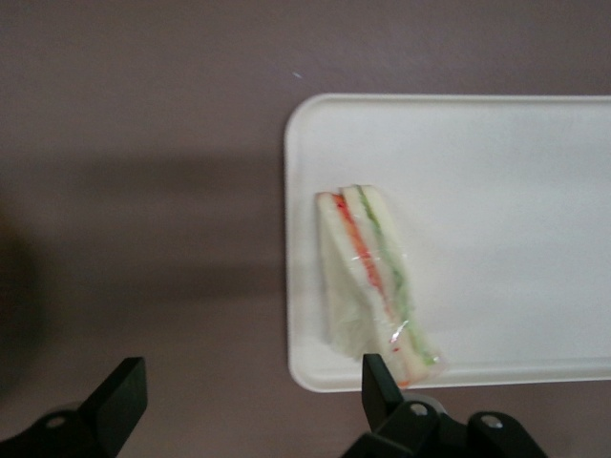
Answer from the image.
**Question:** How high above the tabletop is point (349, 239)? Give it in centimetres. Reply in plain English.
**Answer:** Relative to the tabletop, the height of point (349, 239) is 3.3 centimeters.

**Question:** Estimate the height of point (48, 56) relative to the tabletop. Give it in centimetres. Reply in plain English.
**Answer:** Relative to the tabletop, the height of point (48, 56) is 0.0 centimeters.

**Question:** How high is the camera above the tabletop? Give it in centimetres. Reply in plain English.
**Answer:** The lens's height over the tabletop is 30.3 centimeters.

